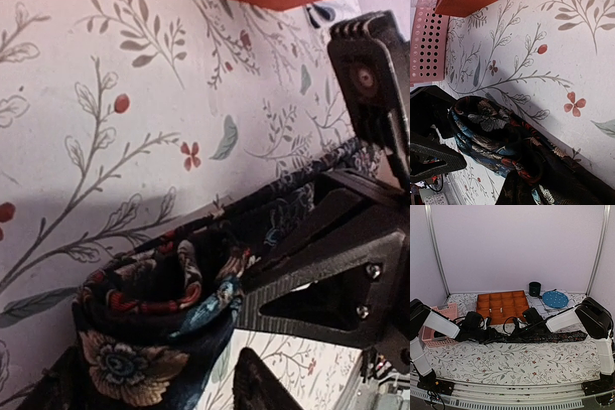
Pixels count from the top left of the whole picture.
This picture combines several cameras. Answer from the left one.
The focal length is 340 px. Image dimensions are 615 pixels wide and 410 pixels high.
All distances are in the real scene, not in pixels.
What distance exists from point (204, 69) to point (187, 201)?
6.1cm

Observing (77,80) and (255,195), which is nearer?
(77,80)

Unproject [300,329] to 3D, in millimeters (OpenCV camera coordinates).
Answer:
(43, 54, 141)

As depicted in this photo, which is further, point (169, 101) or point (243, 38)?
point (243, 38)

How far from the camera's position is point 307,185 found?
21.2 cm

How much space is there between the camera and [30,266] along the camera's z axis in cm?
8.4

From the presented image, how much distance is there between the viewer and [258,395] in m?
0.072

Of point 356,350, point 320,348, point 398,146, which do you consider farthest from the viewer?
point 356,350

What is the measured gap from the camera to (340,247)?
0.127 metres

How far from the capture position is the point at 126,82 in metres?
0.111

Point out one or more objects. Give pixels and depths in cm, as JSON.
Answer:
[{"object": "loose roll", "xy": [152, 320], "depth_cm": 6.6}]

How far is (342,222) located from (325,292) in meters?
0.040

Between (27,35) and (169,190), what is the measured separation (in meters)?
0.074

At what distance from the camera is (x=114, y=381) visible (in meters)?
0.067

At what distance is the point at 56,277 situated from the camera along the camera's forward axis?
9.1 centimetres

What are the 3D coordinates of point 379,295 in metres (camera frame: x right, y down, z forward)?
(0.076, 0.039, 0.133)

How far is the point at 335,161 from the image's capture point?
0.269 m

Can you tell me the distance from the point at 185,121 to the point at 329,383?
325 mm
